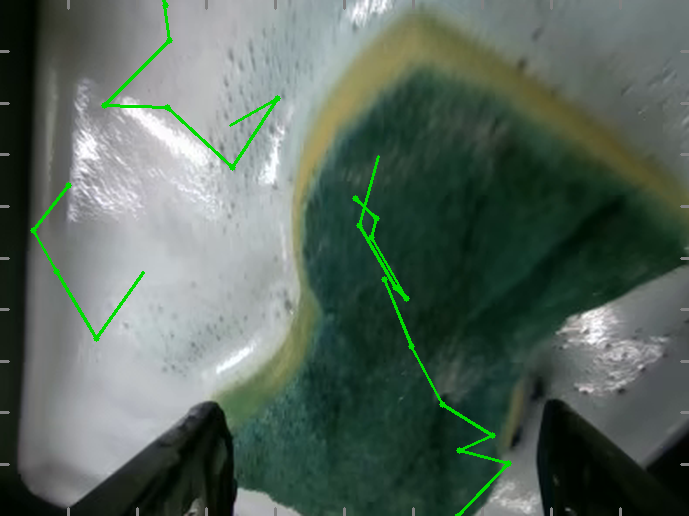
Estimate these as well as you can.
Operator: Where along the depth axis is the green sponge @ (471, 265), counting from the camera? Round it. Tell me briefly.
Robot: From the viewpoint of this photo, the green sponge @ (471, 265) is 0.10 m away.
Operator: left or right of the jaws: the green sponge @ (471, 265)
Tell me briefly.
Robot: Horizontally, the green sponge @ (471, 265) is offset from the gripper to the right.
